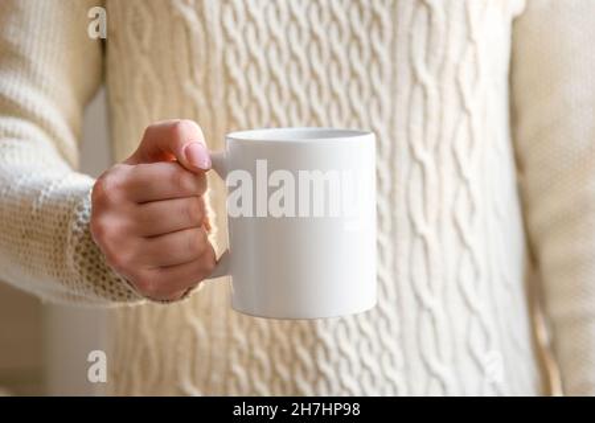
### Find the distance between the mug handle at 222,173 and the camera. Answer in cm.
76.5 cm.

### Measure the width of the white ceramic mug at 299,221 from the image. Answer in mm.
76 mm.

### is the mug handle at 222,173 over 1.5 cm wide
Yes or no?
Yes.

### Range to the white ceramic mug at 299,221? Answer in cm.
74.8 cm.

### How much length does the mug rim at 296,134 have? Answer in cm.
8.0 cm.

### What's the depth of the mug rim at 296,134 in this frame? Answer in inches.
31.3 in.

